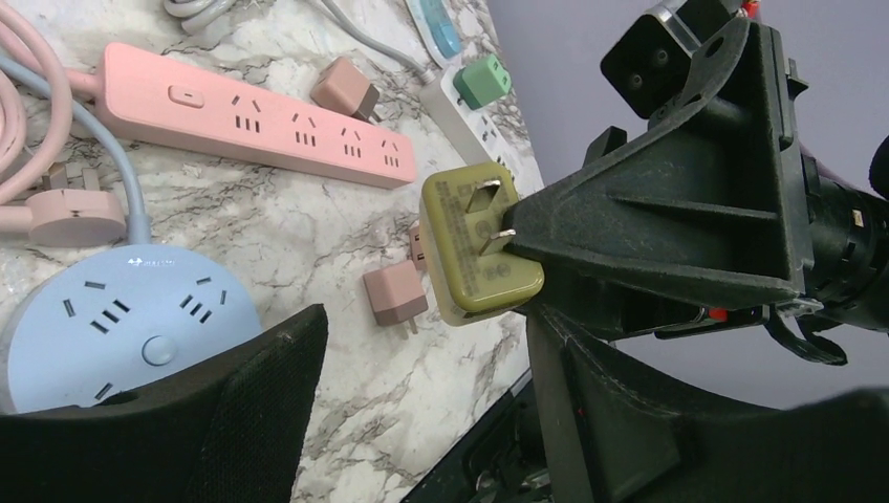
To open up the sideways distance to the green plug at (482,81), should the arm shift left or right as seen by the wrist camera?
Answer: left
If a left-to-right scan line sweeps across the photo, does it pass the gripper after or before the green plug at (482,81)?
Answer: before
